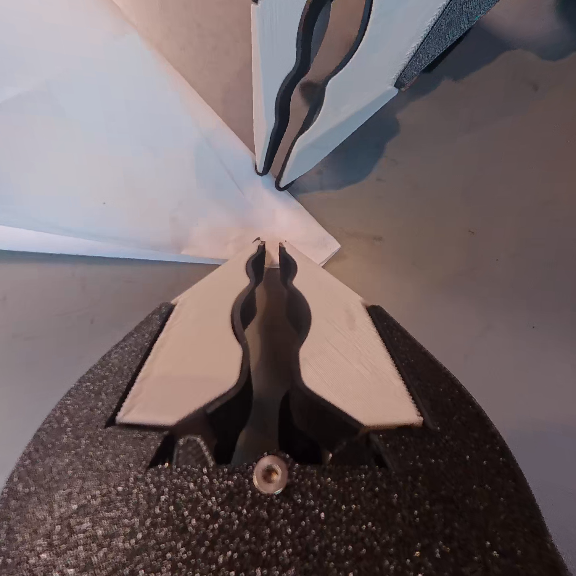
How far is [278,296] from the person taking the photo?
0.494 ft

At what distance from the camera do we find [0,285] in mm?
138

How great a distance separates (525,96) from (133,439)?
25.7 cm

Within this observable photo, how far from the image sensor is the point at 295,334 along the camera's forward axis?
0.148 m

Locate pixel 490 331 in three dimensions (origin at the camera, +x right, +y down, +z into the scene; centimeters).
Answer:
(10.0, 2.1, 15.8)

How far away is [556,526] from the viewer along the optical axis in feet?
0.470

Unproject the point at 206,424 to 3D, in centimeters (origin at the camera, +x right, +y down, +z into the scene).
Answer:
(-1.7, 2.9, 6.5)

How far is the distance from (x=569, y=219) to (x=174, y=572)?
0.744 ft

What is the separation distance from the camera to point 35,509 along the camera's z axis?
0.050 metres

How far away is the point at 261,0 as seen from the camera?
0.111 meters

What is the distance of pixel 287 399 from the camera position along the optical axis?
14.2 centimetres

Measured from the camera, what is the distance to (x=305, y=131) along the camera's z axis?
0.426 ft

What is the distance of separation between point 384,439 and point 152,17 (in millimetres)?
239

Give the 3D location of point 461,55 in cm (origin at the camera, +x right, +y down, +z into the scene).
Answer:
(10.5, -14.2, 18.7)

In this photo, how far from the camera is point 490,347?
0.512 feet

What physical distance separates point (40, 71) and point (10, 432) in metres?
0.168

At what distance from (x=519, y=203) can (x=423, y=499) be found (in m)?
0.180

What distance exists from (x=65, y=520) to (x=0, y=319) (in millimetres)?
130
